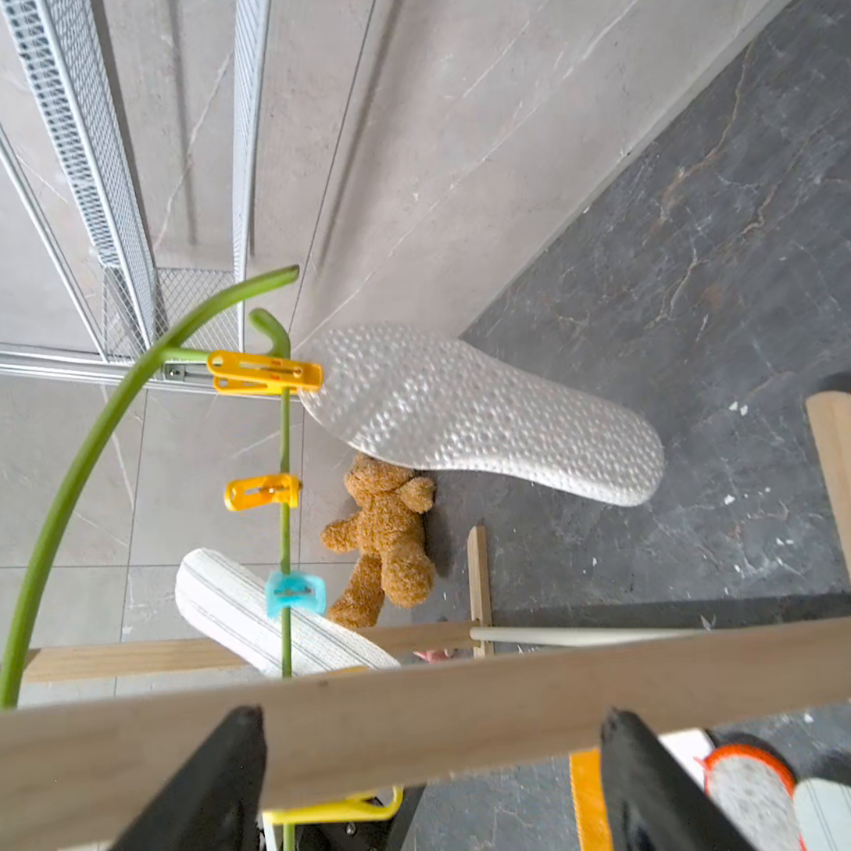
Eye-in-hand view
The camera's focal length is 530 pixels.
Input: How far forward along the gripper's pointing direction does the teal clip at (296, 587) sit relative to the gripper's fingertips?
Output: approximately 11.9 cm
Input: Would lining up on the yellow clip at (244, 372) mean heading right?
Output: nope
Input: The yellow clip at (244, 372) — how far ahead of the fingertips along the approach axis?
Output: approximately 18.7 cm
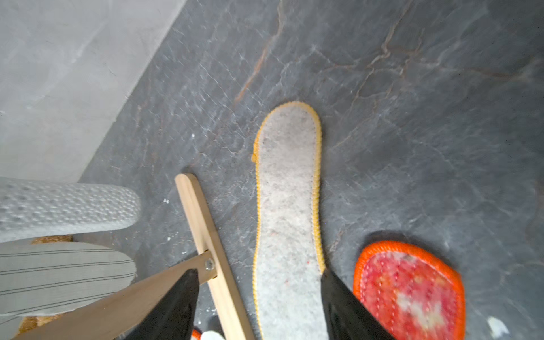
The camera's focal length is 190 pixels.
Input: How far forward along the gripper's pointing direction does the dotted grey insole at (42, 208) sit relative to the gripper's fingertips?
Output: approximately 9.1 cm
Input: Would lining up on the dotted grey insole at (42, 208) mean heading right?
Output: nope
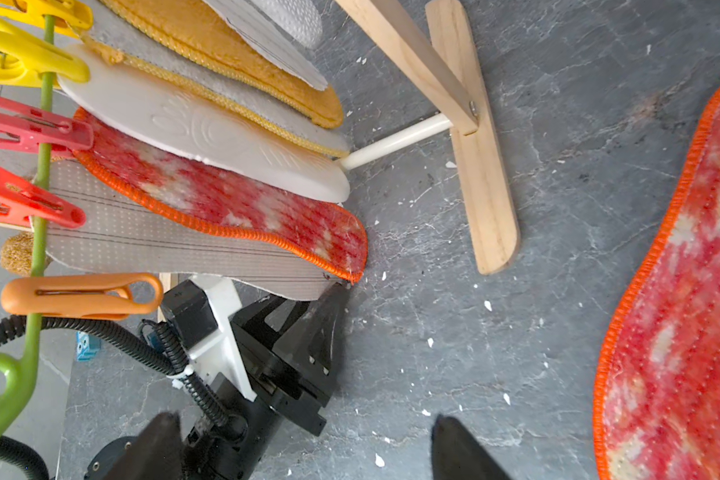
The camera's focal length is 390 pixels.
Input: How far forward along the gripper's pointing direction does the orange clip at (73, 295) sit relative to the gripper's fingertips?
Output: approximately 6.5 cm
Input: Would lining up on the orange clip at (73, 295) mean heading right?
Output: nope
